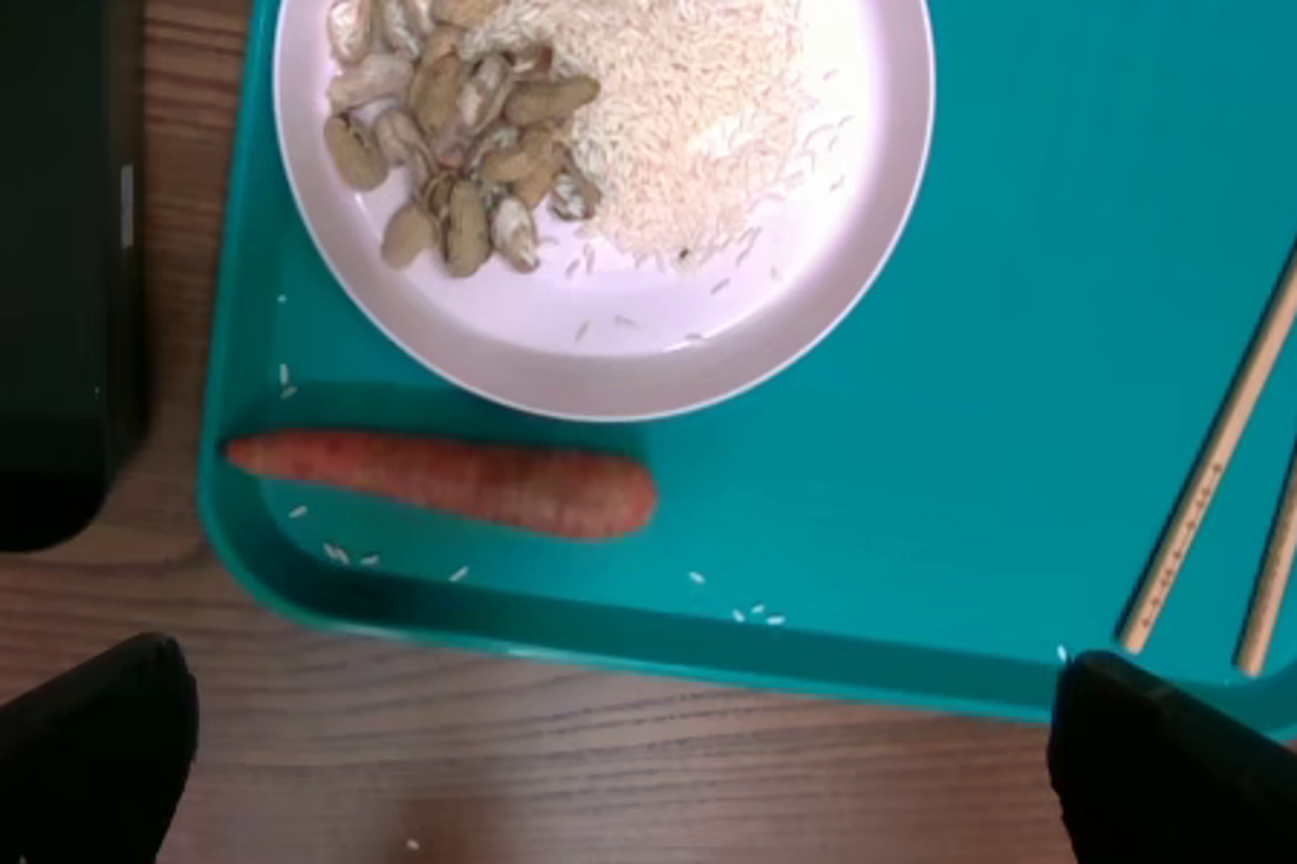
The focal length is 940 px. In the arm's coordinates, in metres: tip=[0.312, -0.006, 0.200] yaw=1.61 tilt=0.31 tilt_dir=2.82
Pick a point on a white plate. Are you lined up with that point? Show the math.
White plate: pixel (619, 342)
Going straight down, the gripper lands at: (553, 358)
Gap right in the image ≈ 0.021 m
Gap up in the image ≈ 0.004 m
Image right, in the arm's axes = (cos(yaw), sin(yaw)) = (cos(1.61), sin(1.61)) = (-0.039, 0.999)
Image up, in the arm's axes = (-sin(yaw), cos(yaw)) = (-0.999, -0.039)
Move = gap right * image right + gap up * image up = 0.021 * (-0.039, 0.999) + 0.004 * (-0.999, -0.039) = (-0.005, 0.021) m
Target = tip + move = (0.312, -0.006) + (-0.005, 0.021) = (0.307, 0.015) m
Distance to move = sqrt((-0.005)^2 + 0.021^2) = 0.022 m
Lined up (within 0.02 m)? 0.022 >= 0.02, so no
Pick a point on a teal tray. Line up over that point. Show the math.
Teal tray: pixel (917, 498)
Going straight down, the gripper lands at: (553, 358)
Gap right in the image ≈ 0.123 m
Gap up in the image ≈ -0.051 m
Image right, in the arm's axes = (cos(yaw), sin(yaw)) = (cos(1.61), sin(1.61)) = (-0.039, 0.999)
Image up, in the arm's axes = (-sin(yaw), cos(yaw)) = (-0.999, -0.039)
Move = gap right * image right + gap up * image up = 0.123 * (-0.039, 0.999) + (-0.051) * (-0.999, -0.039) = (0.046, 0.125) m
Target = tip + move = (0.312, -0.006) + (0.046, 0.125) = (0.358, 0.119) m
Distance to move = sqrt(0.046^2 + 0.125^2) = 0.133 m
Lined up before moving (within 0.02 m)? 0.133 >= 0.02, so no
